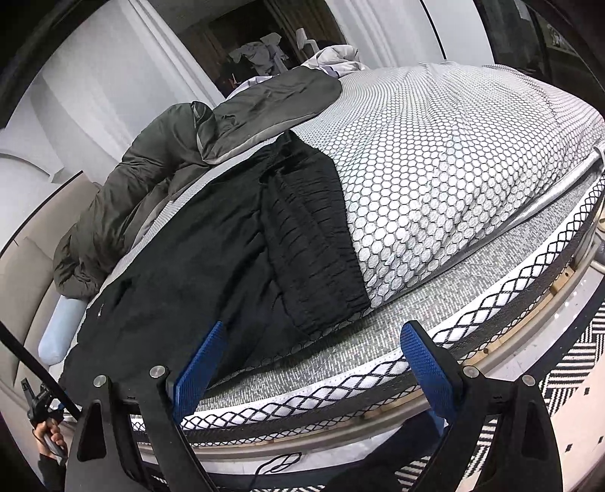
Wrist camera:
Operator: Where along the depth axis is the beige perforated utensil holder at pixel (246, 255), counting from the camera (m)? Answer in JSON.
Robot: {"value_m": null}
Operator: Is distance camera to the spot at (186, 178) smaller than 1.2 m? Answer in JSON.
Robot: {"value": true}
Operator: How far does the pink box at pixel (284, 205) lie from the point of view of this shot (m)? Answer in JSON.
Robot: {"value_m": null}
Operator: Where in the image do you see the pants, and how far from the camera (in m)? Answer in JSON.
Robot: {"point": [226, 273], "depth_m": 0.185}
